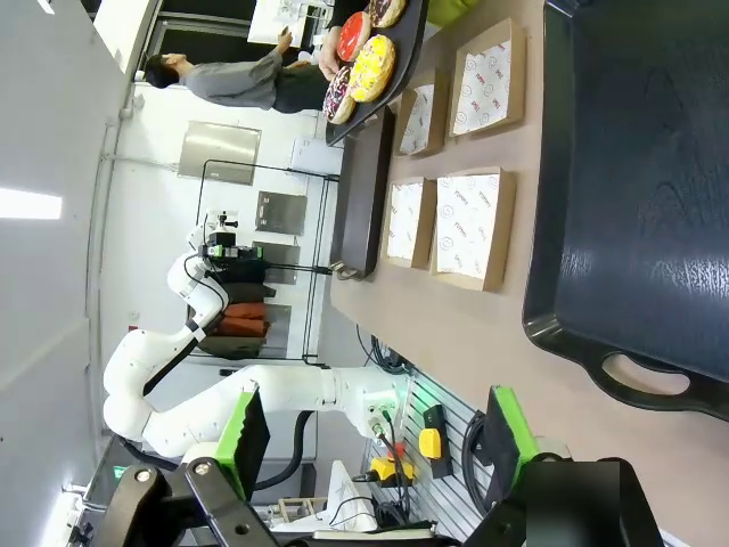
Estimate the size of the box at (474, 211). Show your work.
Real span ≈ 15.5 cm
Endpoints: (467, 289), (478, 169)
Apparent span = √((478 − 467)² + (289 − 169)²) = 121 px
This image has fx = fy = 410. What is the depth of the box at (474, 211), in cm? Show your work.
Depth = focal length × real span ÷ apparent span = 410 × 15.5 ÷ 121 = 52.5 cm
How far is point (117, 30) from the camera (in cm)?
302.8
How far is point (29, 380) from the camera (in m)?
2.118
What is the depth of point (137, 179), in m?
3.712
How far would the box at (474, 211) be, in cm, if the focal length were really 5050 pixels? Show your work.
Depth = focal length × real span ÷ apparent span = 5050 × 15.5 ÷ 121 = 646.9 cm
